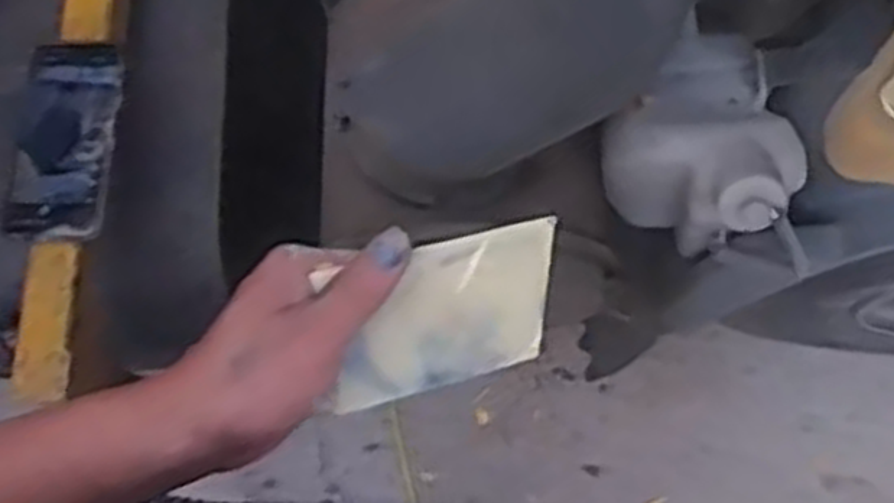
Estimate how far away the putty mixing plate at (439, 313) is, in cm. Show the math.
Endpoints: (322, 407), (555, 217)
Actual span ≈ 15.4 cm
Apparent span = √((555 - 322)² + (407 - 217)²) = 301 px
Focal length ≈ 1120 px
Depth = focal length · actual span / apparent span = 1120 · 15.4 / 301 = 57.3 cm
